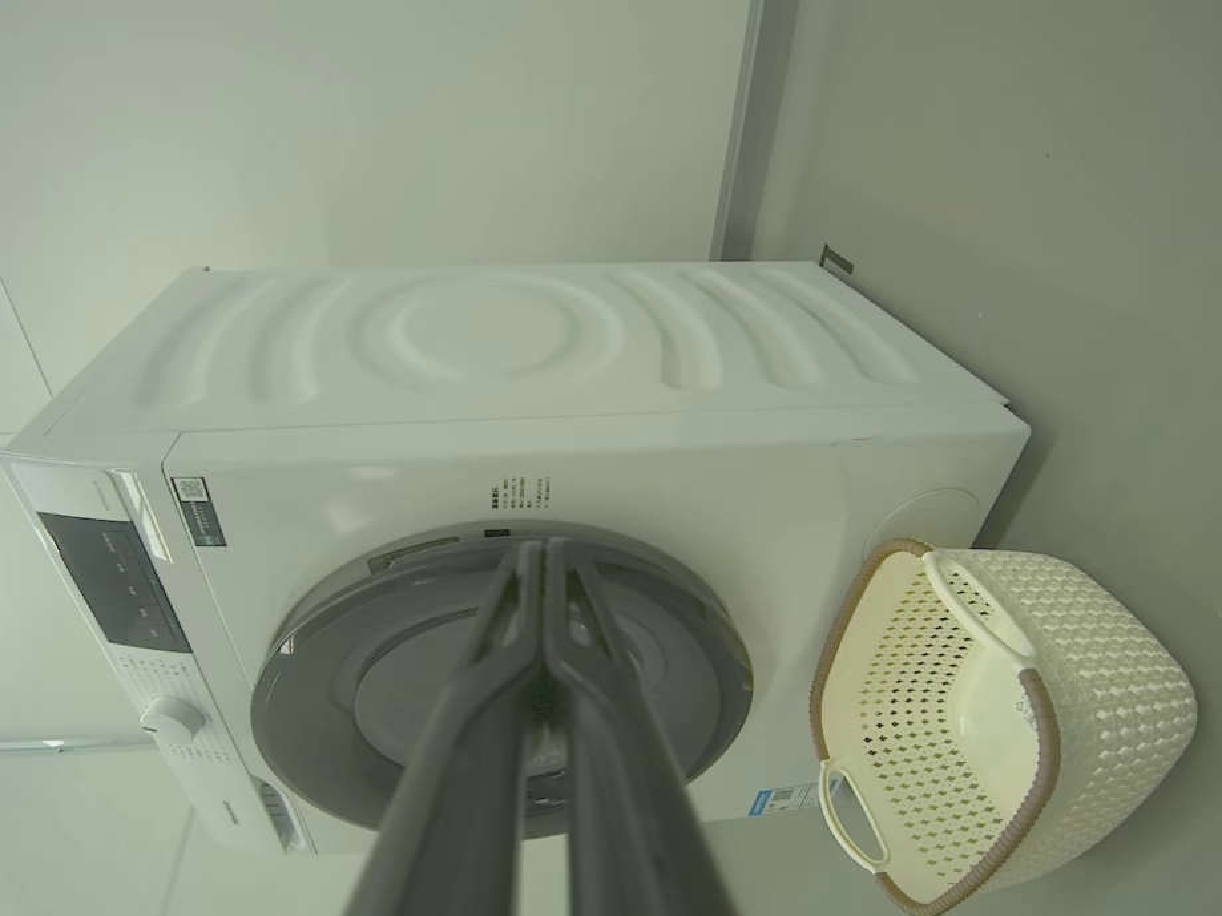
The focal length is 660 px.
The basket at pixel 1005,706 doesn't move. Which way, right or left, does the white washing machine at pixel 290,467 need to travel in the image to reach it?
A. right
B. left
A

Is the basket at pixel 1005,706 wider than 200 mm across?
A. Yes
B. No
A

